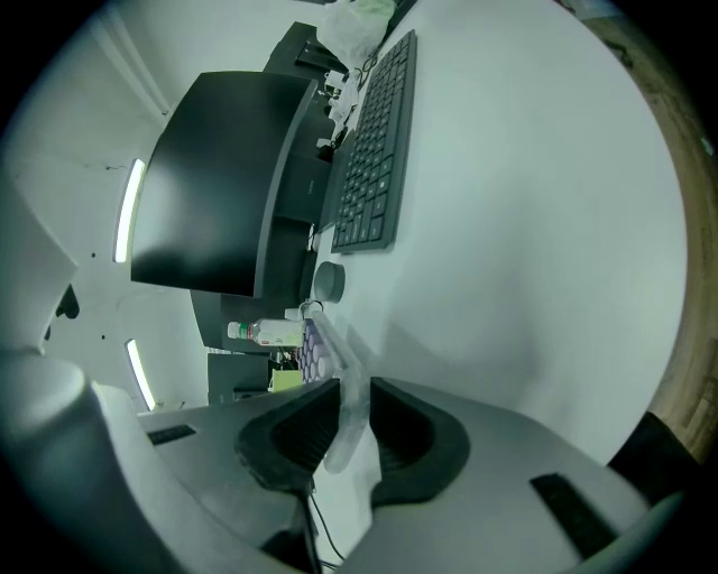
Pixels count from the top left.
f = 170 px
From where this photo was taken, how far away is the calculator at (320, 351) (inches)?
5.4 in, roughly.
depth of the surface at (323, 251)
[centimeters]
Roughly 37.3 cm.
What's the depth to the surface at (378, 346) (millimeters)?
The surface at (378, 346) sits about 145 mm away.
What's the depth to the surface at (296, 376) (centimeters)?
Looks like 25.6 cm.
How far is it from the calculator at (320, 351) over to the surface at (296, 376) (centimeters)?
Around 16.5 cm, point to point.
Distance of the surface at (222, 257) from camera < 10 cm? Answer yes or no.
No.
